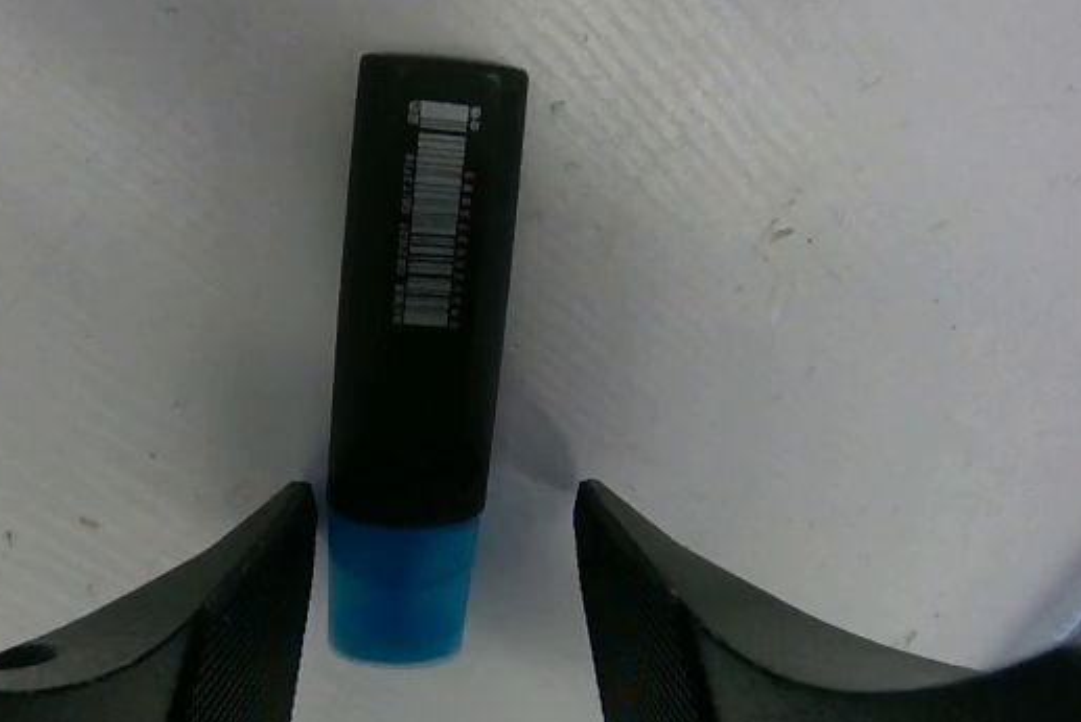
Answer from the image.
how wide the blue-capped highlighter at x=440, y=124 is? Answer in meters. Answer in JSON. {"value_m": 0.025}
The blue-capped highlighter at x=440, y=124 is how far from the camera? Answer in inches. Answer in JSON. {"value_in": 4.5}
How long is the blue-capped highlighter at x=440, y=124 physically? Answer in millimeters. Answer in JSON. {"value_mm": 99}
